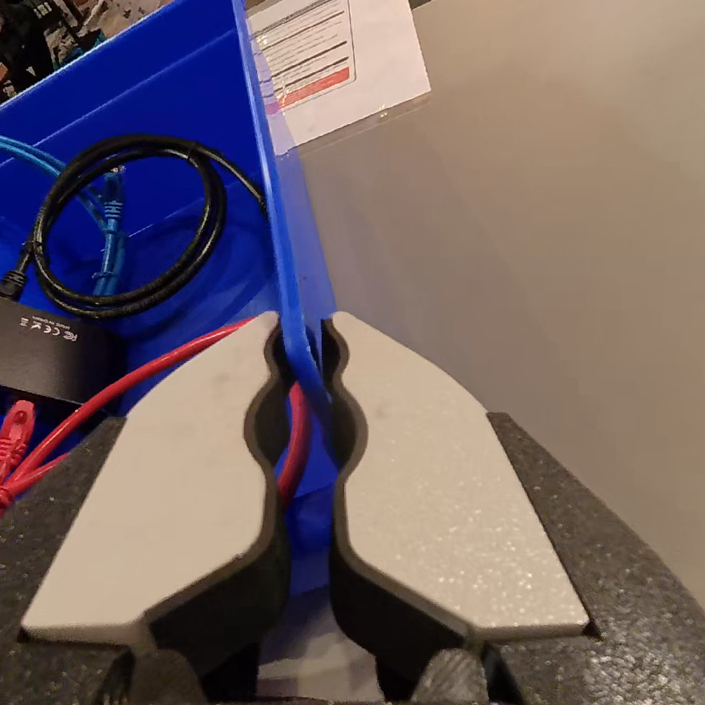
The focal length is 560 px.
- Can you tell me which is farther away, the point at (x=570, y=338) or the point at (x=326, y=644)?
- The point at (x=570, y=338)
- Determine whether the point at (x=73, y=563) is located at a distance greater than 15 cm from the camera.
- No
- The point at (x=427, y=200) — depth?
- 28.4 cm
- Estimate depth: the point at (x=297, y=304).
- 12.2 cm
- Estimate how far from the lens the point at (x=610, y=469) is.
- 17.4 cm
